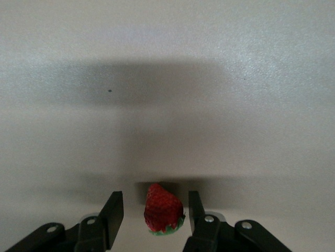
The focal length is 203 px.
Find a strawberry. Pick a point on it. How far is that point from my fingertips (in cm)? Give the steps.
Where the fingertips would meet: at (155, 200), depth ≈ 16.4 cm
Strawberry: at (163, 209), depth ≈ 14.7 cm
Ahead = object depth - fingertip depth = 14.7 - 16.4 = -1.7 cm
Right of the fingertips ≈ 0.7 cm
Down from the fingertips ≈ 0.0 cm
Total distance = √(ahead² + right² + down²) = √((-1.7)² + 0.7² + 0.0²) = 1.8 cm
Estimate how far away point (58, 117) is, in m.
0.160
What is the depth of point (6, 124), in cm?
16.6
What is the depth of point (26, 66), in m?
0.154
